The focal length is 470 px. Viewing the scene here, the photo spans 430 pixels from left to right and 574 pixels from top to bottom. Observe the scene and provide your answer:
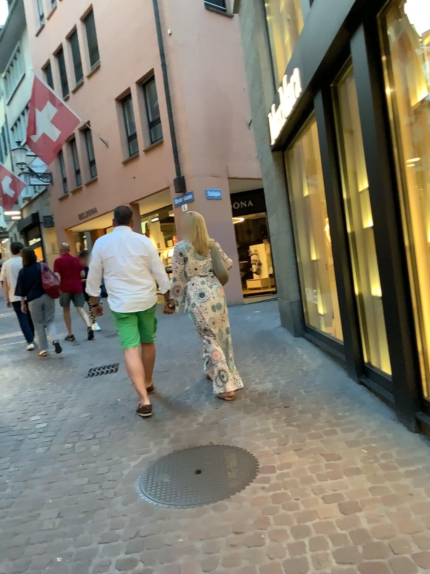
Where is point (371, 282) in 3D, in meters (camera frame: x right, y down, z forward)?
(1.25, 0.01, 3.74)

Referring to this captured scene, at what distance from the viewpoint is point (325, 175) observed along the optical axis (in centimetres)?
398

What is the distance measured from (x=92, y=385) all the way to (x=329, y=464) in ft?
9.85

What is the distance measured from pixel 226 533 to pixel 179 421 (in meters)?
1.53

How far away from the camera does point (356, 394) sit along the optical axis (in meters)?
3.66

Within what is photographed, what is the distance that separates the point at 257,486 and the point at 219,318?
71.0 inches

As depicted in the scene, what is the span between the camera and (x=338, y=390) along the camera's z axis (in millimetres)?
3826

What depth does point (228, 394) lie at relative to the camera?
4.00 meters

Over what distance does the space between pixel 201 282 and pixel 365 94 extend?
6.61 feet

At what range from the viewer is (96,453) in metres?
3.27

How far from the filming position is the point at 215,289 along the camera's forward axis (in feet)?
13.6

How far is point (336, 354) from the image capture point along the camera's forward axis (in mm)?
4750

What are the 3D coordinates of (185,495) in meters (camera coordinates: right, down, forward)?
(-0.15, 1.16, 2.56)

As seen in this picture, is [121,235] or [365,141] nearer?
[365,141]

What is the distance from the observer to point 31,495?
110 inches

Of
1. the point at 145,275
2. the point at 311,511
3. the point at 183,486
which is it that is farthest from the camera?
the point at 145,275

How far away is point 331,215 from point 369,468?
212 centimetres

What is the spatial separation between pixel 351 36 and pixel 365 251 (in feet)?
5.29

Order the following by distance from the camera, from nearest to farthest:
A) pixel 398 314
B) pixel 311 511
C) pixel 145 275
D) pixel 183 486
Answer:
pixel 311 511, pixel 183 486, pixel 398 314, pixel 145 275

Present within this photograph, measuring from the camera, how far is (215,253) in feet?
13.9

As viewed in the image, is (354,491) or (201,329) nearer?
(354,491)

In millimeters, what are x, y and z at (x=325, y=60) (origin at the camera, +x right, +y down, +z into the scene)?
(811, -1611, 3457)

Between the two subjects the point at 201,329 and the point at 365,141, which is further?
the point at 201,329
